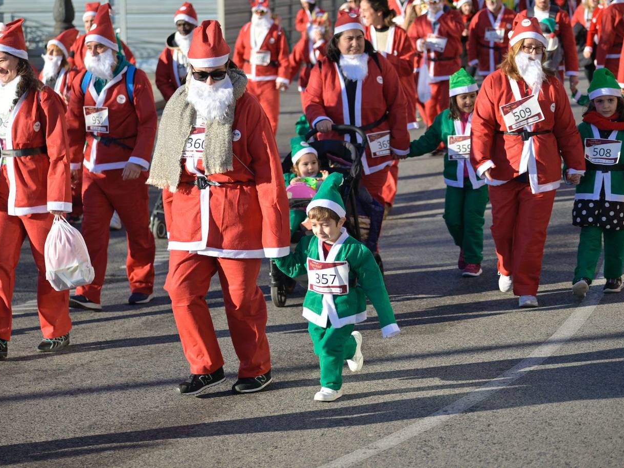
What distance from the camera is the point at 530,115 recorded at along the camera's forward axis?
1591 cm

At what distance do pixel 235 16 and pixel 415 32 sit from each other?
18.6 metres

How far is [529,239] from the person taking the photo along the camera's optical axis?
637 inches

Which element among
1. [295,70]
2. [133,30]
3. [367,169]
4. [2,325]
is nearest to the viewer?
[2,325]

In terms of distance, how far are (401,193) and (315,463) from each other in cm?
1546

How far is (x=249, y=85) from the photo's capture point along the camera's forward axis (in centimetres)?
3079

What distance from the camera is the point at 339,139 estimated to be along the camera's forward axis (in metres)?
17.4

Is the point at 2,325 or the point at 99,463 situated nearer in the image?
the point at 99,463

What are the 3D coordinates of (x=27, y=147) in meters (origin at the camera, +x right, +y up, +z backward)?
(-1.98, 0.60, -14.86)

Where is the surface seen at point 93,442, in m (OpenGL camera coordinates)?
(-1.19, -1.14, -11.62)

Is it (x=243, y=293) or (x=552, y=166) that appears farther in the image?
(x=552, y=166)

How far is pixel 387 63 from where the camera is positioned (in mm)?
18355

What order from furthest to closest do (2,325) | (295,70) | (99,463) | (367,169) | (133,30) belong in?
(133,30)
(295,70)
(367,169)
(2,325)
(99,463)

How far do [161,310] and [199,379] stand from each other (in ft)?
14.6

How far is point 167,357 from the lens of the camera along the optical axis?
14.7 meters

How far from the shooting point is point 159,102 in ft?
136

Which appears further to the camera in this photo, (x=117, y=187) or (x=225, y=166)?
(x=117, y=187)

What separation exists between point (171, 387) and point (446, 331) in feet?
8.82

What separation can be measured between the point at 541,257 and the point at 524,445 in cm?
534

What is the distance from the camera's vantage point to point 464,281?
18.2 metres

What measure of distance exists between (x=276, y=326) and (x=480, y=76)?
62.3 ft

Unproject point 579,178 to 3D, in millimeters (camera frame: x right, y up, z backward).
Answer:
(2046, 424, -16283)

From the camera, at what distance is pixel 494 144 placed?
16444mm
